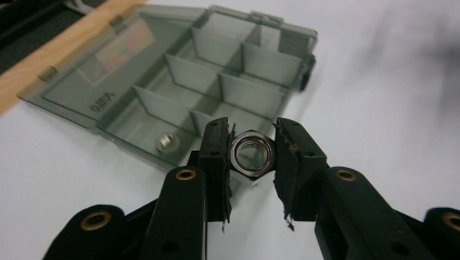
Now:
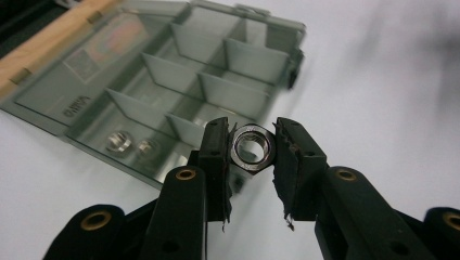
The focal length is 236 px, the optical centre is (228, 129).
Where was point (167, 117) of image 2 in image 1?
[191, 113]
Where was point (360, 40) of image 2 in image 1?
[367, 47]
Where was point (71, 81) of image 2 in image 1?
[94, 79]
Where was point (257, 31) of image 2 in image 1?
[271, 37]
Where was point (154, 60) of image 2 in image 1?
[176, 60]
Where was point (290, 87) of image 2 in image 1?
[302, 89]
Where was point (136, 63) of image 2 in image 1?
[159, 63]
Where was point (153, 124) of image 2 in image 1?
[175, 119]
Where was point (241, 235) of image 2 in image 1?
[257, 223]
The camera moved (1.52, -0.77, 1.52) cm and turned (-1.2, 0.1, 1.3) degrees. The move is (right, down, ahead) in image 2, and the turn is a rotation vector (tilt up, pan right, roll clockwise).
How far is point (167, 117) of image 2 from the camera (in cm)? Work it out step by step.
In image 1: (191, 113)
Lens distortion: small
Without the rotation = (191, 113) rotated by (1.2, -0.1, -1.3) degrees = (190, 109)
Shift in x = 190 − 167 = 23 px
Pixels from centre = 190 − 228 = -38 px
Depth = (focal length × move right − pixels from centre × move ahead) ÷ shift = (236 × 1.52 − (-38) × 1.52) ÷ 23 = (358.72 − (-57.76)) ÷ 23 = 416.48 ÷ 23 = 18.1 cm
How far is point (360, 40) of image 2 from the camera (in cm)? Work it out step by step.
In image 1: (367, 47)
Lens distortion: small
Without the rotation = (367, 47) rotated by (1.2, -0.1, -1.3) degrees = (366, 38)
Shift in x = 366 − 360 = 6 px, too small to triangulate
Depth ≈ 27.3 cm
